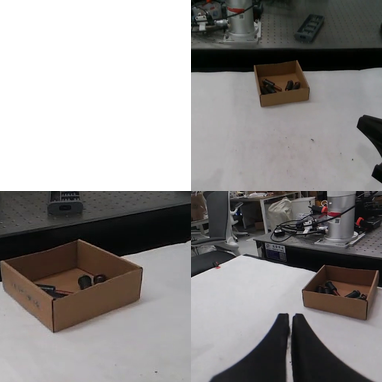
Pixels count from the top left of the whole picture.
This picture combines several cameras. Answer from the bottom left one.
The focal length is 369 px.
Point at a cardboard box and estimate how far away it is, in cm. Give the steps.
Pixel: (93, 302)
Edges: (15, 300), (139, 266)
Span in the image = sqrt((139 - 15)^2 + (300 - 266)^2) = 129 px
True span: about 18.2 cm
Distance from the camera = focal length * true span / span in the image = 369 * 18.2 / 129 = 52.1 cm
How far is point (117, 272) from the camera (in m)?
0.553
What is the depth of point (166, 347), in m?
0.439
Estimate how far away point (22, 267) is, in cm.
58.0
